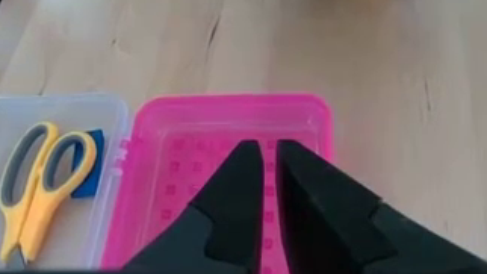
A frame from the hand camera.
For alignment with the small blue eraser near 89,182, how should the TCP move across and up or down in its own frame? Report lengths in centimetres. left by 10.8 centimetres / down by 13.6 centimetres
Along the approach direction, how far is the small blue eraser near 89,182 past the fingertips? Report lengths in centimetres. 20.6 centimetres
